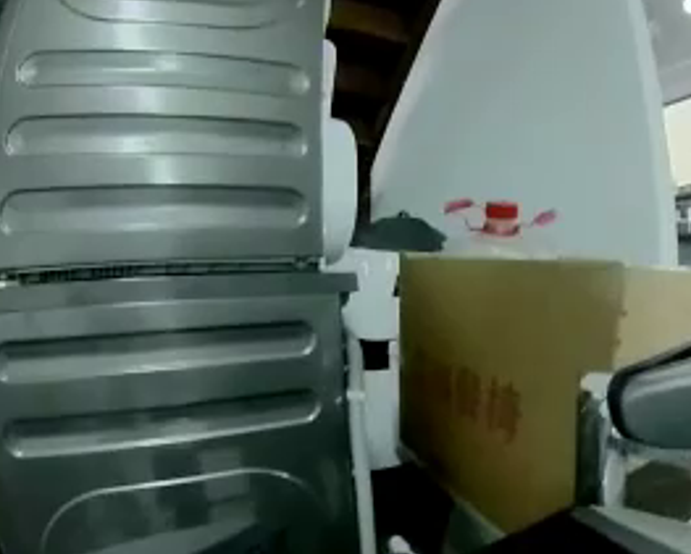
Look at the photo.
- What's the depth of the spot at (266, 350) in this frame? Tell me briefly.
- About 0.525 m from the camera.
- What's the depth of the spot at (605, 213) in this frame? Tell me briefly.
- About 0.928 m from the camera.
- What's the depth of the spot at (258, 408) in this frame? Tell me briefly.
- About 0.516 m from the camera.
